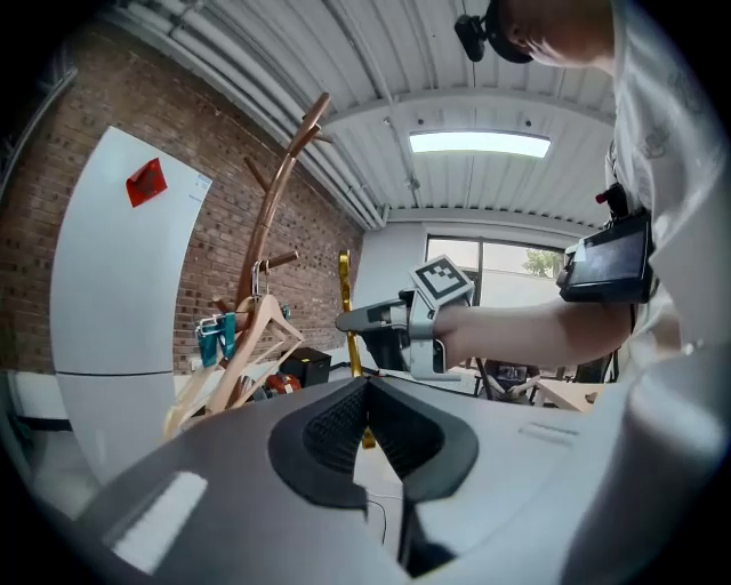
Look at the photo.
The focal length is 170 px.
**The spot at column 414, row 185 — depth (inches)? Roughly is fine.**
66 inches or so.

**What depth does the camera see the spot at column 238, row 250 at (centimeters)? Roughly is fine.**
Close to 120 centimeters.

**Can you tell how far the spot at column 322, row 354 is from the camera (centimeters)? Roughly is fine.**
It's about 187 centimeters away.

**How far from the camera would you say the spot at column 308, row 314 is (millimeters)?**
About 2086 millimeters from the camera.

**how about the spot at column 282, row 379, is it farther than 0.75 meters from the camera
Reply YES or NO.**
YES

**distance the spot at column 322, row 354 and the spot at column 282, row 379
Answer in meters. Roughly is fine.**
0.73 meters or so.

